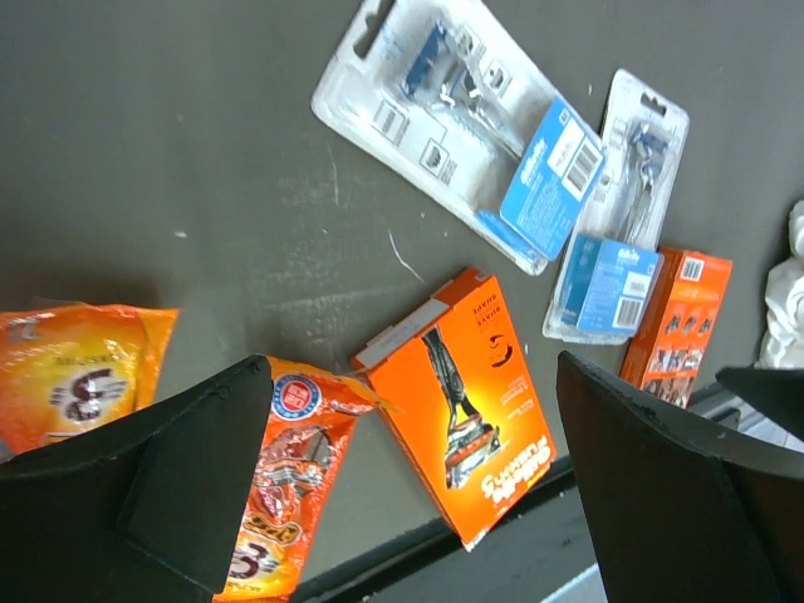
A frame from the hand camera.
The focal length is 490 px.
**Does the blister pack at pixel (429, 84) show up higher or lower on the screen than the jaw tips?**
The blister pack at pixel (429, 84) is higher in the image.

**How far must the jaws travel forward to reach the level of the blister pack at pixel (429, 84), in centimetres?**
The blister pack at pixel (429, 84) is 17.0 centimetres ahead.

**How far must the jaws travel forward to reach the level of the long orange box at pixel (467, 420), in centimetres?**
The long orange box at pixel (467, 420) is 6.6 centimetres ahead.

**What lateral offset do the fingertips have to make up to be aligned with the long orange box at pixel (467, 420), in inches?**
1.5 inches to the right, approximately.

